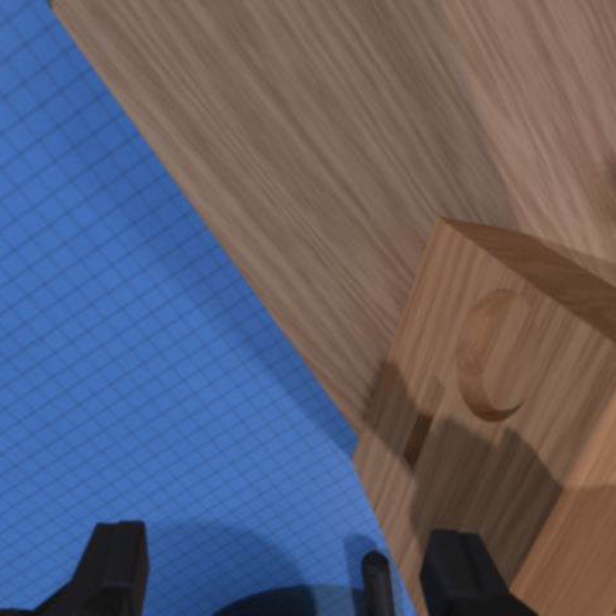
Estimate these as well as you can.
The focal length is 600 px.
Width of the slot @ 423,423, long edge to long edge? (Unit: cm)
1
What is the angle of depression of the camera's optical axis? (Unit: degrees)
61
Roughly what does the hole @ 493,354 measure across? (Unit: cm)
5
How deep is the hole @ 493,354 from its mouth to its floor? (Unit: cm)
1
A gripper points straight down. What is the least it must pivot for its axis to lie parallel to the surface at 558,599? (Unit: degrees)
90
